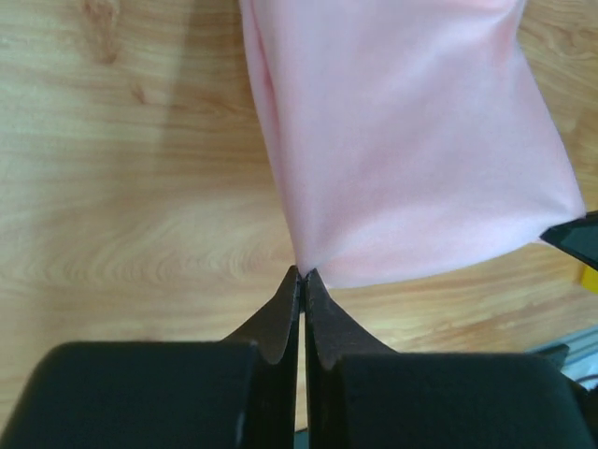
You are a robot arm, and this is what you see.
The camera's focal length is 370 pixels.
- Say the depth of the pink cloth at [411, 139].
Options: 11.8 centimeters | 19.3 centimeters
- 19.3 centimeters
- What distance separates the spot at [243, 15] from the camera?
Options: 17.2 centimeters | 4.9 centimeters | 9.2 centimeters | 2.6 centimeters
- 17.2 centimeters
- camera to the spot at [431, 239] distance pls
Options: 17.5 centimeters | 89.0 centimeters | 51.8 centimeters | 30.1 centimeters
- 17.5 centimeters
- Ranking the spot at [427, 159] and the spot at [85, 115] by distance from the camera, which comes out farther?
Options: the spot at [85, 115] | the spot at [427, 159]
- the spot at [427, 159]
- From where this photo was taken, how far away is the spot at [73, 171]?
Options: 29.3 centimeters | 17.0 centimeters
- 17.0 centimeters
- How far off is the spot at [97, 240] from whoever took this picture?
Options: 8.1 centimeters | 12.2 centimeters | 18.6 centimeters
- 18.6 centimeters
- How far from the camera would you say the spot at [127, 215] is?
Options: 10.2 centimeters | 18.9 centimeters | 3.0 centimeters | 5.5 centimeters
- 18.9 centimeters
